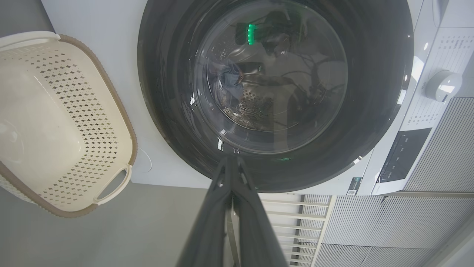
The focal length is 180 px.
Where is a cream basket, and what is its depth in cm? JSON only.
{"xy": [68, 140], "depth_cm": 41.4}
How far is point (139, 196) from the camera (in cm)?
60.0
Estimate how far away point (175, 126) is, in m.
0.360
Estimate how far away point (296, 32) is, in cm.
31.6
